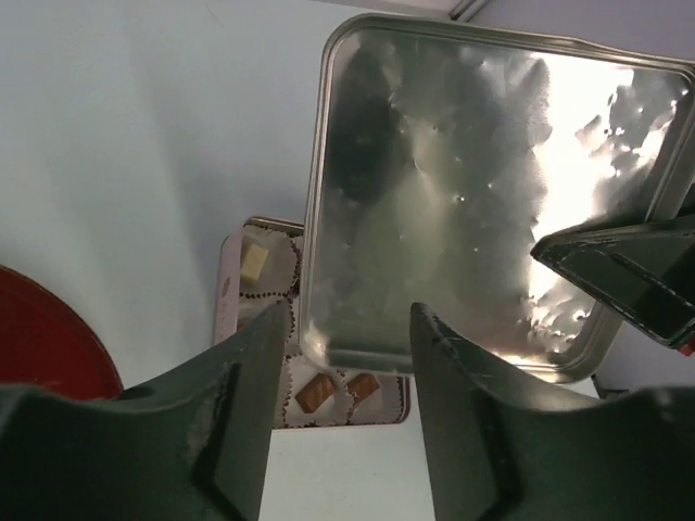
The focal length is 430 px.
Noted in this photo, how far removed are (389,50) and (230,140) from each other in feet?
1.00

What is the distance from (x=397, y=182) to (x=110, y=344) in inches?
10.70

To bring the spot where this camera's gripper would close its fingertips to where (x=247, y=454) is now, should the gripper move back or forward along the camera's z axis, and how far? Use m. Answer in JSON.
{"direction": "back", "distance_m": 0.053}

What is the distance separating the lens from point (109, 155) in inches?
14.73

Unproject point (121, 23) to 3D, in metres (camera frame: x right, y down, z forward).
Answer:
(-0.226, -0.237, 0.413)

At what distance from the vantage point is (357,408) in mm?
410

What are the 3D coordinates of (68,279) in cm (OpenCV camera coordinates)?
(-22.4, 1.2, 33.3)

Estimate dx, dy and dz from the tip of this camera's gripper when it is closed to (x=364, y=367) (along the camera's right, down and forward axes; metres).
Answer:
(0.010, 0.045, 0.107)

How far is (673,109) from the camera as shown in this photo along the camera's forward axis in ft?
0.66

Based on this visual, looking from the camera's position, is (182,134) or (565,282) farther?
(182,134)

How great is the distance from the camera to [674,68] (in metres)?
0.19

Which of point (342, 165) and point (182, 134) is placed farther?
point (182, 134)

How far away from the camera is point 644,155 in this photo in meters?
0.21

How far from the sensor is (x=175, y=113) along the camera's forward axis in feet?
1.37

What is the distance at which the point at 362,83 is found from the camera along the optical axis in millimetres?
183

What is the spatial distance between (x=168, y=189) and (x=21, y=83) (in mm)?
140

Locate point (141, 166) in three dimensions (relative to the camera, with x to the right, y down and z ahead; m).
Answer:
(-0.193, -0.089, 0.387)

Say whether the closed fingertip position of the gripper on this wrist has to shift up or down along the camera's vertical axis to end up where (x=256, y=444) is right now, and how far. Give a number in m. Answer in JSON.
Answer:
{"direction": "down", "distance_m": 0.027}

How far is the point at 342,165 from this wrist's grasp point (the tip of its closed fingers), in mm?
81

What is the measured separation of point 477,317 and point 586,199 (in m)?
0.09

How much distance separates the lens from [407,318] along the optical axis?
24.7cm

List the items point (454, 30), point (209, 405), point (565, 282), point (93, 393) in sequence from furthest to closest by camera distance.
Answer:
point (93, 393), point (565, 282), point (454, 30), point (209, 405)

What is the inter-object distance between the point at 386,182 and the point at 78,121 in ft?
1.03

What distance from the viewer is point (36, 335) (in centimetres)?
30.9

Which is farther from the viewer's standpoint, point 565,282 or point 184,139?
point 184,139

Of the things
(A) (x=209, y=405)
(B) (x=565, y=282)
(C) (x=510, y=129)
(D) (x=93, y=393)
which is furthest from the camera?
(D) (x=93, y=393)

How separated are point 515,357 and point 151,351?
0.928 ft
